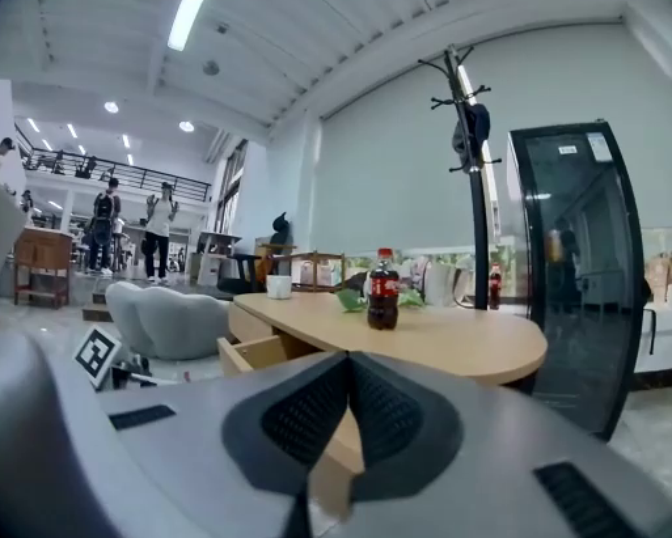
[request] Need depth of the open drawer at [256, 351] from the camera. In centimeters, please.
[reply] 38.5 centimeters.
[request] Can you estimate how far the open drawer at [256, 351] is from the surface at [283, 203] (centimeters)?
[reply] 221.1 centimeters.
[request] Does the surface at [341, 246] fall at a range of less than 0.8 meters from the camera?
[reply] No.
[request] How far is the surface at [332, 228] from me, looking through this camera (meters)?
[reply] 1.963 meters.
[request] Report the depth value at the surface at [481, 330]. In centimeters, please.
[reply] 33.8 centimeters.
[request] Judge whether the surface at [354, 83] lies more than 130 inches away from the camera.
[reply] No.
